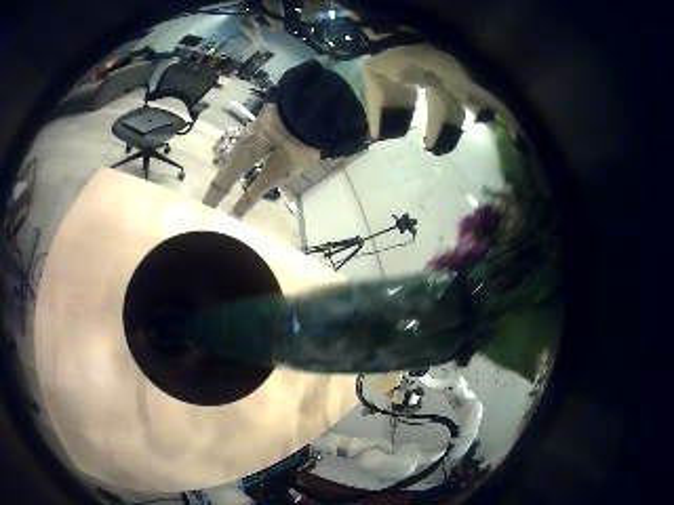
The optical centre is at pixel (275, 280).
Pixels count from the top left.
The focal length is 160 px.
3D distance between pixel (352,264) and pixel (295,209) (centimeters) = 142.3
pixel (293,411) camera range (centimeters) = 36.9
true distance pixel (382,243) to pixel (293,411) (centimeters) = 133.7
camera-to-pixel (382,243) distance (centimeters) = 115.1
